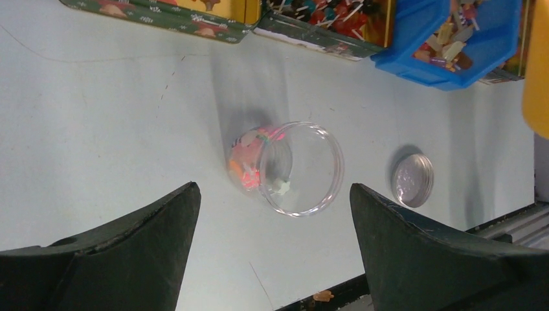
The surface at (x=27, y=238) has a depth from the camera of 23.5 cm.
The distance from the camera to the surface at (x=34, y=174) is 23.5 cm.
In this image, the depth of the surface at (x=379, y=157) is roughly 41.2 cm.
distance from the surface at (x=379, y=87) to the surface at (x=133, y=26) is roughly 32.2 cm
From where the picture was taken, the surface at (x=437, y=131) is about 46.8 cm away.
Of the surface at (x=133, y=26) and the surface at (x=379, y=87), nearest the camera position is the surface at (x=133, y=26).
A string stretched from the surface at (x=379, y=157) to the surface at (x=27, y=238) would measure 41.2 cm.
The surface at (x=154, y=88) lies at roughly 27.4 cm from the camera.
